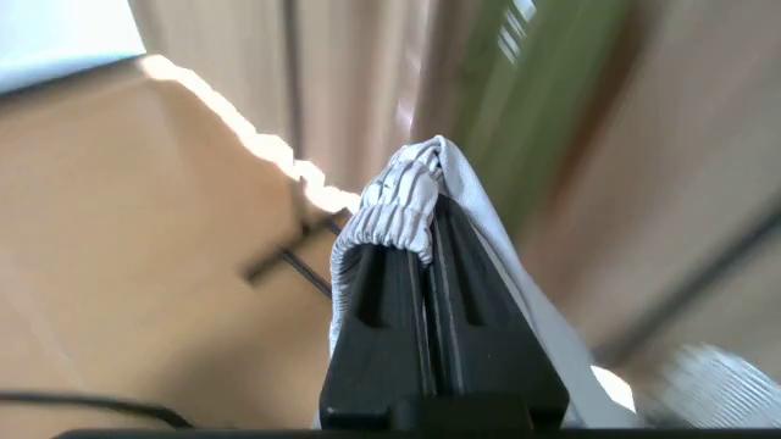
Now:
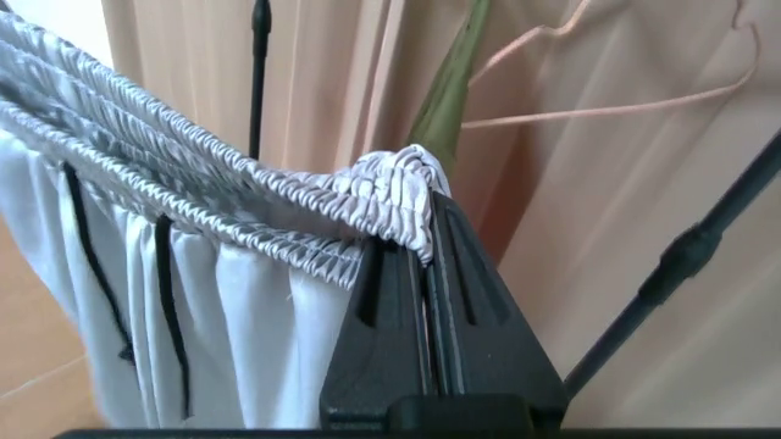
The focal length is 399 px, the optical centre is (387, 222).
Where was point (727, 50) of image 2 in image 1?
out of view
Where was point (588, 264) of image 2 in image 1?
[703, 155]
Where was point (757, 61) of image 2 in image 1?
out of view
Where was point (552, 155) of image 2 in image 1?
[669, 22]
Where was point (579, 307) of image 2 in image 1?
[683, 207]
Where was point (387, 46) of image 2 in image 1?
out of view
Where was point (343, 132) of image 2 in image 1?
[397, 27]
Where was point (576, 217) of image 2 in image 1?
[694, 100]
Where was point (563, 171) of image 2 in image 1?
[682, 41]
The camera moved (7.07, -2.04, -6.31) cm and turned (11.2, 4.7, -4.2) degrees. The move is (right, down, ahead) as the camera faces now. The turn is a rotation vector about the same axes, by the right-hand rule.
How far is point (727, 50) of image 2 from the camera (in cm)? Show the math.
Same point in image 1: out of view, so can't triangulate
Estimated depth ≈ 47.1 cm
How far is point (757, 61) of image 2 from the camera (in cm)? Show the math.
Same point in image 1: out of view, so can't triangulate
Estimated depth ≈ 45.9 cm
